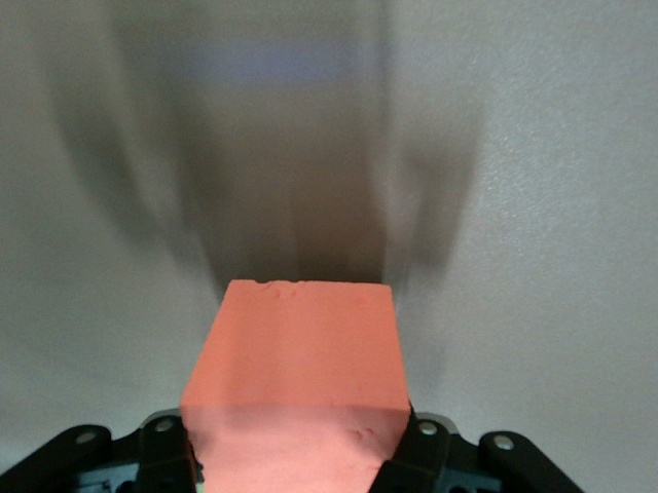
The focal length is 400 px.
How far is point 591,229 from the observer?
0.441 ft

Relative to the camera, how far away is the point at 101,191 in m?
0.16

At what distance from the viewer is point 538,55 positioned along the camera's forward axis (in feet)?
0.37

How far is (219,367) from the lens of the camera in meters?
0.11

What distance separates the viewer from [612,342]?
156 millimetres

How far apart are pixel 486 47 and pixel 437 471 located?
113mm

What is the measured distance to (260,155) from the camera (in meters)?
0.14

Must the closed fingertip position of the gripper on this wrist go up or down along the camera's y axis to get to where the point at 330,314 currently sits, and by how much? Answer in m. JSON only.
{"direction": "up", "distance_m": 0.041}

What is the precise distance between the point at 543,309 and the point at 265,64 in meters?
0.14

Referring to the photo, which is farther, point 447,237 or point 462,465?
point 447,237

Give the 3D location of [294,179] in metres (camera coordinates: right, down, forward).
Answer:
(-0.014, -0.026, 0.145)

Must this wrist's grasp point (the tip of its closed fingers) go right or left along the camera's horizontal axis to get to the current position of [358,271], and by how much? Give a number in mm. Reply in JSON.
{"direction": "right", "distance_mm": 21}

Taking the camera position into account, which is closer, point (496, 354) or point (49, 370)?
point (496, 354)

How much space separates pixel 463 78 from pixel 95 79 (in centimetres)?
12.5

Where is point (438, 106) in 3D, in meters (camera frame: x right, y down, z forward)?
(0.033, -0.045, 0.124)

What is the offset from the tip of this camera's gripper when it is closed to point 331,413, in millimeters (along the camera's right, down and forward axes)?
(10, -21, -63)

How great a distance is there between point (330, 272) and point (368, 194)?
3.8cm

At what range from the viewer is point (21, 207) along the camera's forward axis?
176 millimetres

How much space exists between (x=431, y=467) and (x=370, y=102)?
0.10 m

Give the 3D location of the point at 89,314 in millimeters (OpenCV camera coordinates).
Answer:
(-126, 33, 205)

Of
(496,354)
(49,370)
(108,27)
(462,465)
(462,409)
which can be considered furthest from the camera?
(49,370)

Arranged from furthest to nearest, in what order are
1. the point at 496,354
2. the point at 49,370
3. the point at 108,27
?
the point at 49,370
the point at 496,354
the point at 108,27

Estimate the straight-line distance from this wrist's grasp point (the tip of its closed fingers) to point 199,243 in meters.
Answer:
0.08

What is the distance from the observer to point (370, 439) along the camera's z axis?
0.350ft

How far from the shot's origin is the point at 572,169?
126 mm

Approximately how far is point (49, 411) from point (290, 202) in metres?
0.24

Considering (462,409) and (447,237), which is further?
(462,409)
